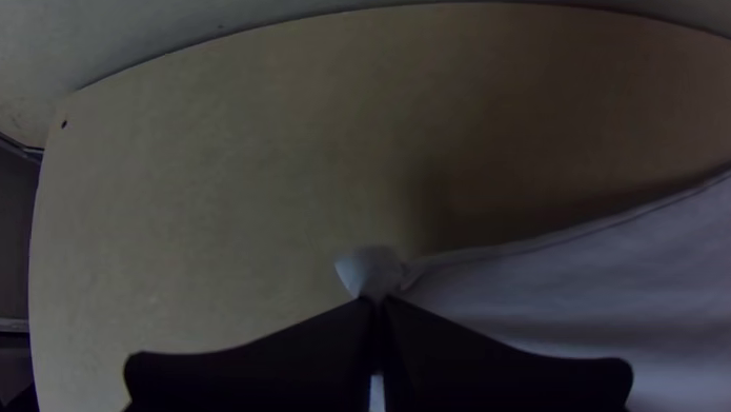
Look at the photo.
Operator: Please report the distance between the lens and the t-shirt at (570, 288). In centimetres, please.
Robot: The depth is 13.1 cm.
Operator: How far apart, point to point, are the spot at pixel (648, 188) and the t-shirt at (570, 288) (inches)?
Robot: That's roughly 2.8 in.
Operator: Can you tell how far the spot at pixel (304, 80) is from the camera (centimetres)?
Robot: About 17.5 cm.
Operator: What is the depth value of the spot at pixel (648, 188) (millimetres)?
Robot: Roughly 140 mm.
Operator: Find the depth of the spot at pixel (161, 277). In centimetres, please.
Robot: 15.7 cm.
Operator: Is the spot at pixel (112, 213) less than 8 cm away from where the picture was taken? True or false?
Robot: false
